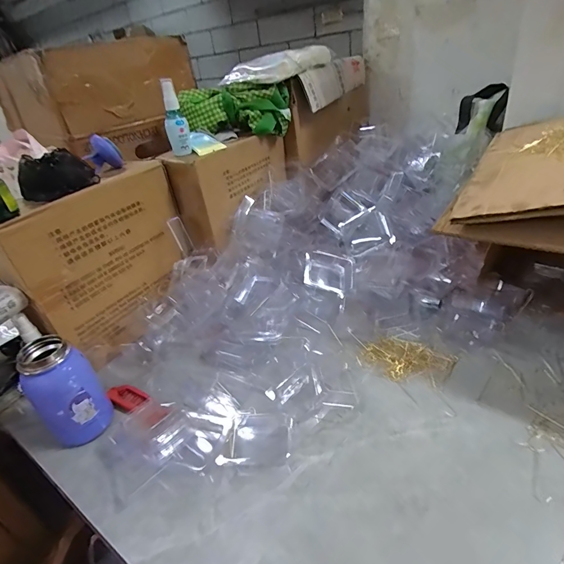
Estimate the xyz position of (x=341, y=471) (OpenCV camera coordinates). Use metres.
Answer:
(0.068, 0.214, 0.406)

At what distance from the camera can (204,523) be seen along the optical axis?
0.378m

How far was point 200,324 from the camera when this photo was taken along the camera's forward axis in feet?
1.922

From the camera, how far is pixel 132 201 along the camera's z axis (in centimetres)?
58.9

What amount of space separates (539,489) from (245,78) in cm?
78.4

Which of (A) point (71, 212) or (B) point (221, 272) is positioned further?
(B) point (221, 272)

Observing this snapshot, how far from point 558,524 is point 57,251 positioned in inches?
26.32

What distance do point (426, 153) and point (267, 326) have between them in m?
0.554

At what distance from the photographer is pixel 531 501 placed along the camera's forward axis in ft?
1.177

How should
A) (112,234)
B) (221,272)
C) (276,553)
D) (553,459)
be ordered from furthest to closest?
(221,272) → (112,234) → (553,459) → (276,553)

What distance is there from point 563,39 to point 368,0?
47.3 centimetres

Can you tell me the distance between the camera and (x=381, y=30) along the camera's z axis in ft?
3.009

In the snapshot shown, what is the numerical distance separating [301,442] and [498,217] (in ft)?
1.195

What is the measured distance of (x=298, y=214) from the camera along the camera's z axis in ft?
2.351

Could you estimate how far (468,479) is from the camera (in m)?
0.384

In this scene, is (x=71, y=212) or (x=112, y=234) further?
(x=112, y=234)

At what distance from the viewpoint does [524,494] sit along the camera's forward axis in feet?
1.198

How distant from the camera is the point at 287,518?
37.2 cm

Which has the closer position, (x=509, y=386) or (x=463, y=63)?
(x=509, y=386)

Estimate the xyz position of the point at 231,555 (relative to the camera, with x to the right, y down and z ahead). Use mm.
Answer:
(-50, 267, 350)

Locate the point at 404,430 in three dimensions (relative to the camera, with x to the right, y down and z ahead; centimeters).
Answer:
(15.0, 18.1, 43.7)

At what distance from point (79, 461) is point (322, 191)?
624mm

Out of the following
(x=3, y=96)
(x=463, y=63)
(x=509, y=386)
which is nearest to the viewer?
(x=509, y=386)
